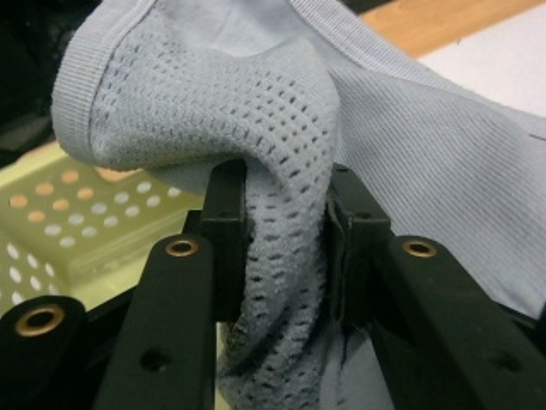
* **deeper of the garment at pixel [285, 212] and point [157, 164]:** Point [157, 164].
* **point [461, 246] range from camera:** 0.107 m.
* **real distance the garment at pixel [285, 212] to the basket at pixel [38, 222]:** 0.185 m.
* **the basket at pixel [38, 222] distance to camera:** 0.208 m.
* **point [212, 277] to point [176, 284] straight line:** 0.006 m.
